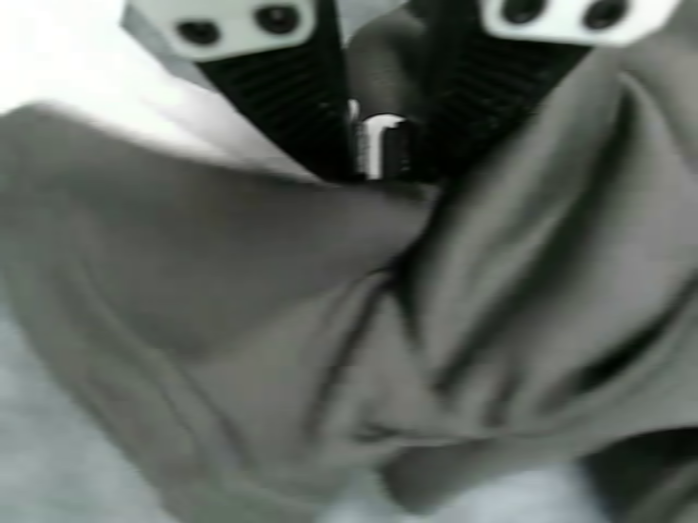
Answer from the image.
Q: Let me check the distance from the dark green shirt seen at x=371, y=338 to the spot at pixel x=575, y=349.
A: 1.7 in
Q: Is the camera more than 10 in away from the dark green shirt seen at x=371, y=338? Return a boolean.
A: false
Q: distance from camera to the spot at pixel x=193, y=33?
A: 3.0 in
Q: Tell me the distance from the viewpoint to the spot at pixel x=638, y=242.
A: 4.1 in
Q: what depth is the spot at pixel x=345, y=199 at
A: 4.5 in
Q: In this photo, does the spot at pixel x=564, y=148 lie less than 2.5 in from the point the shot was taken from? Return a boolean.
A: false
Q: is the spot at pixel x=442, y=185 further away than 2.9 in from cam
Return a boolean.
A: true
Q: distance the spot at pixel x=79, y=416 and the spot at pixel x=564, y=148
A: 4.5 in
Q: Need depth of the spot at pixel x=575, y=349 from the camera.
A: 4.0 in
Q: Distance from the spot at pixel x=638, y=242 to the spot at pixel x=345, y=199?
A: 2.5 in
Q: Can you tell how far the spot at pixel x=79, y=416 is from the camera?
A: 3.9 in
